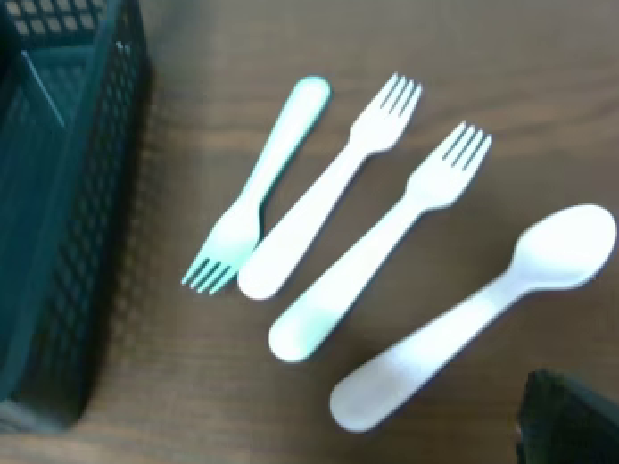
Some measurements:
To reach the white utensil handle at (307, 322) starting at the white spoon at (564, 245), which would be the wrong way to move in the image, left or right?
right

If the image is given a quarter turn counterclockwise, would the white spoon at (564, 245) end up below or above the white utensil handle at (307, 322)?
above

